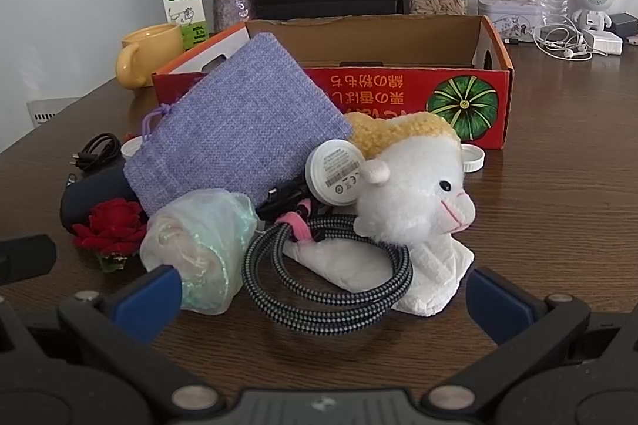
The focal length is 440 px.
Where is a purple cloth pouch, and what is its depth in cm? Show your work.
Location: (244, 131)
Edge pixels: (146, 213), (310, 79)
Size in pixels = sqrt((310 - 146)^2 + (213 - 79)^2) = 212 px
Real size: about 13.9 cm
Distance = focal length * real size / size in pixels = 440 * 13.9 / 212 = 28.8 cm
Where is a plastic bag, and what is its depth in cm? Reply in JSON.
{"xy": [201, 234], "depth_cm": 20.5}
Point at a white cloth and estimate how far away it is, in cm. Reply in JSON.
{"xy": [355, 266], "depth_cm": 23.8}
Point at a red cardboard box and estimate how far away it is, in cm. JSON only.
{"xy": [423, 49], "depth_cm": 53.7}
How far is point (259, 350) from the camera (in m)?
0.205
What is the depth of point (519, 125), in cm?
38.9
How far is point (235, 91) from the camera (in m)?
0.283
